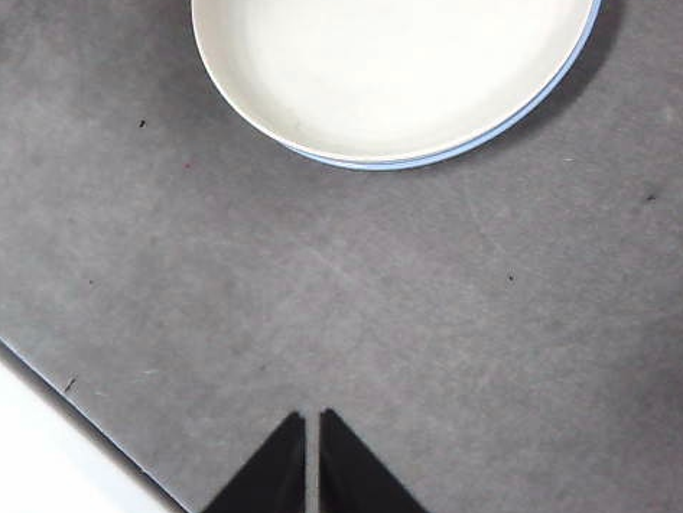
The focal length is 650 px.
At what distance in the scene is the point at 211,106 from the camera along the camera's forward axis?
382 millimetres

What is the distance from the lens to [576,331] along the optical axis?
0.302 m

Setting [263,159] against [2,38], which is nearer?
[263,159]

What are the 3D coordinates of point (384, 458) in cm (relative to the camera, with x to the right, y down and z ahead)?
(2.1, 9.6, 30.8)

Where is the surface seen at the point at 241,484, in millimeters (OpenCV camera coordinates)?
(-14, 32, 91)

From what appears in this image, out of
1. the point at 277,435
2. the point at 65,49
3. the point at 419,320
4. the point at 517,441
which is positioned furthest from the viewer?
the point at 65,49

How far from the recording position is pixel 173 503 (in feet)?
1.078

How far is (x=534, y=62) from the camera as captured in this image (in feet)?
1.075

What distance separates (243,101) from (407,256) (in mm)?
118

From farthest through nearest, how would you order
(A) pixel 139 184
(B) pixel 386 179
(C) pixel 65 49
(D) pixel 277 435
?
(C) pixel 65 49
(A) pixel 139 184
(B) pixel 386 179
(D) pixel 277 435

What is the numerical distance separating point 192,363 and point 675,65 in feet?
0.921

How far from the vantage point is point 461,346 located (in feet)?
1.025

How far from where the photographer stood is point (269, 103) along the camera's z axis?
35.2 cm

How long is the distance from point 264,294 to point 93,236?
11.5 cm

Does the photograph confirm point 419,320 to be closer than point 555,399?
No

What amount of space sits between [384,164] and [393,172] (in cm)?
2.3

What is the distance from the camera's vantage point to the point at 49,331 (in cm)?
36.8

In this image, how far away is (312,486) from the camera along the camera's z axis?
0.312 meters

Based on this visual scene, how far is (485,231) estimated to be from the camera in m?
0.324

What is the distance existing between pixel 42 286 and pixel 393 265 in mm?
208

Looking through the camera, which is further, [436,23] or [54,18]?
[54,18]

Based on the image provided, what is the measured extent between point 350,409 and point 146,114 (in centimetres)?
21.4

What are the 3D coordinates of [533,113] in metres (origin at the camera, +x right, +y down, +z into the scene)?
(0.096, -0.071, 0.334)
